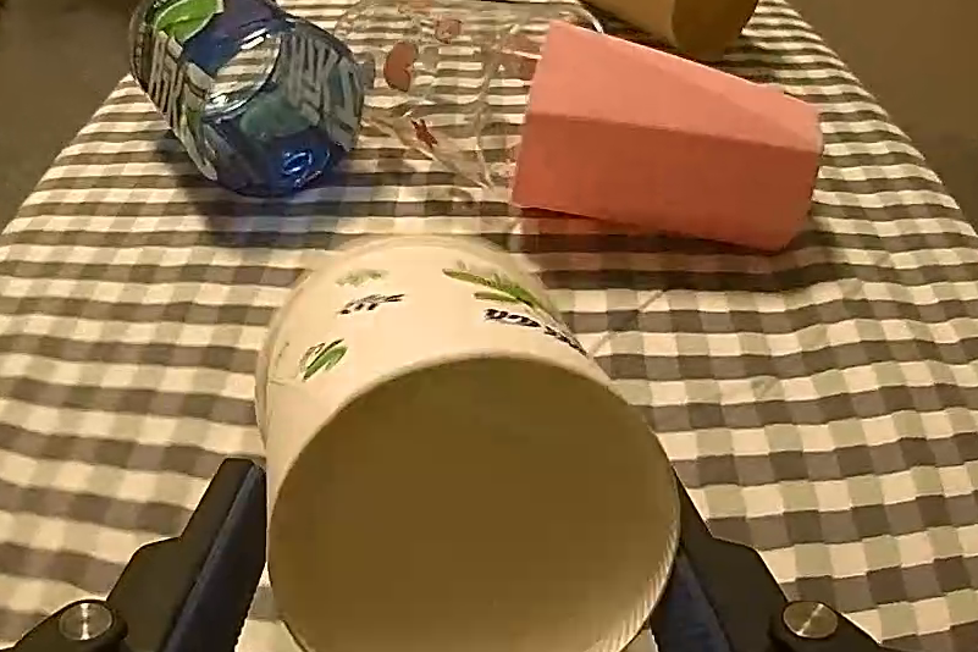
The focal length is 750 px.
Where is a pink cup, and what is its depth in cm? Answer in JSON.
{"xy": [667, 139], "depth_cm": 22.0}
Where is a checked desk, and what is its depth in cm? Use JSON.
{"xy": [838, 426], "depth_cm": 18.9}
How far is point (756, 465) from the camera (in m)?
0.182
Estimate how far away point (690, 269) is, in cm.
24.3
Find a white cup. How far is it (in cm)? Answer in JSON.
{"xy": [458, 487], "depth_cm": 8.8}
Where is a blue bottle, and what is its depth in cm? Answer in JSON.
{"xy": [250, 90], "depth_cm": 24.2}
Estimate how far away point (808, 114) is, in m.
0.228
